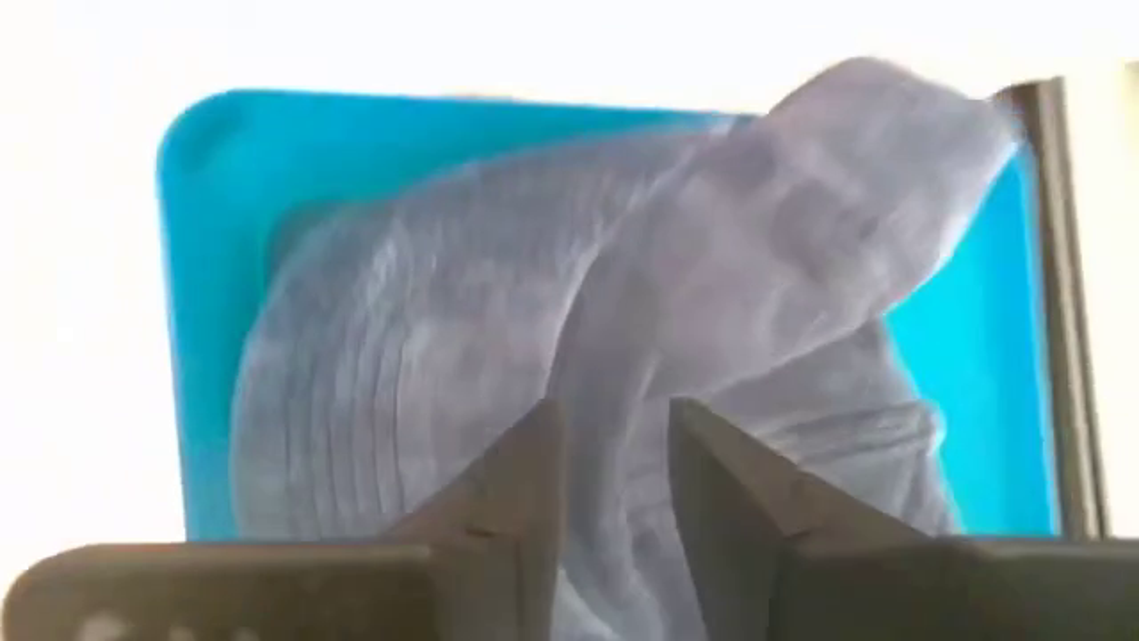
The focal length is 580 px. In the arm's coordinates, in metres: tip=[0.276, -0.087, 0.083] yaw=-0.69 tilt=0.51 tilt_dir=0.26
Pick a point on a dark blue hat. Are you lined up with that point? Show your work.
Dark blue hat: pixel (588, 357)
Going straight down, the gripper lands at: (581, 409)
Offset right in the picture ~ 0.002 m
Offset up in the picture ~ 0.012 m
Picture right, in the arm's axes = (cos(yaw), sin(yaw)) = (cos(-0.69), sin(-0.69)) = (0.771, -0.637)
Picture up, in the arm's axes = (-sin(yaw), cos(yaw)) = (0.637, 0.771)
Move = offset right * picture right + offset up * picture up = 0.002 * (0.771, -0.637) + 0.012 * (0.637, 0.771) = (0.009, 0.008) m
Target = tip + move = (0.276, -0.087) + (0.009, 0.008) = (0.285, -0.079) m
Length of the move = sqrt(0.009**2 + 0.008**2) = 0.012 m
Lined up (within 0.02 m)? 0.012 < 0.02, so yes
